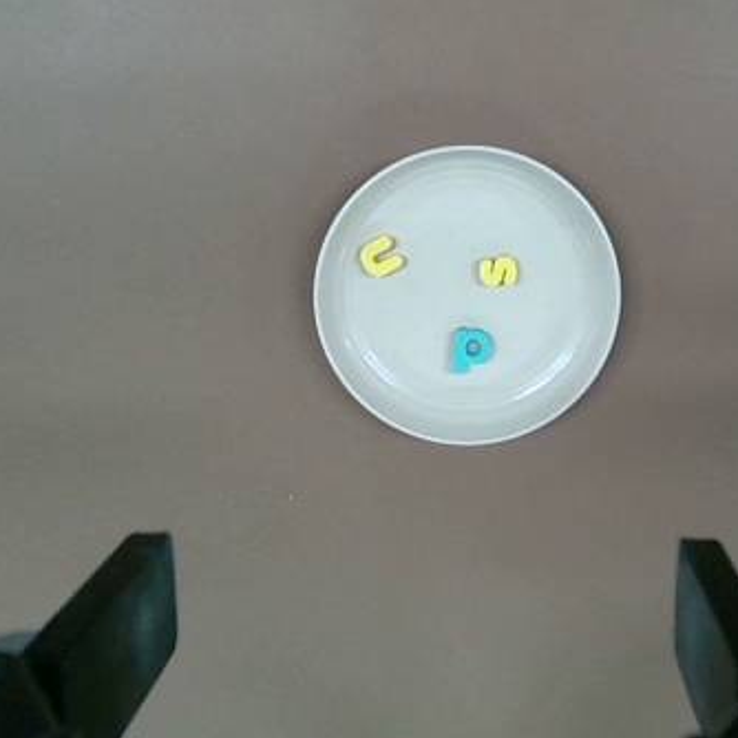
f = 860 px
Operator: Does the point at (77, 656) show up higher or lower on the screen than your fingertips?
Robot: Lower.
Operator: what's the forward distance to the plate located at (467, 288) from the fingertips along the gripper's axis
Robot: About 40.6 cm.
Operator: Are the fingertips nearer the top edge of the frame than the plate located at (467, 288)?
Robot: No.
